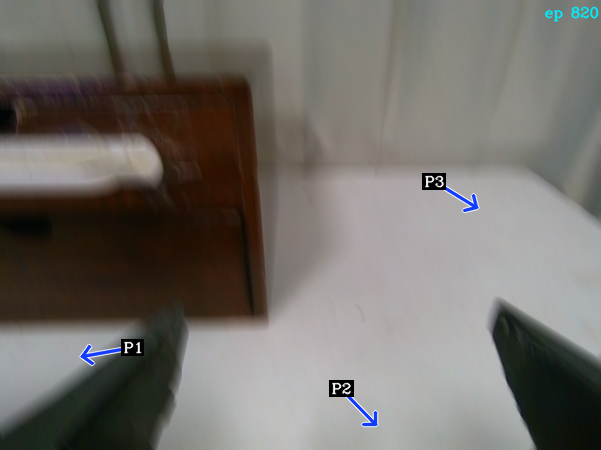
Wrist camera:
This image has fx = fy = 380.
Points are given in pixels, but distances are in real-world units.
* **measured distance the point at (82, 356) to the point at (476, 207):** 519 mm
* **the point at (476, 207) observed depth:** 545 mm
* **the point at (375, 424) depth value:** 264 mm
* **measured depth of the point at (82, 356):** 314 mm
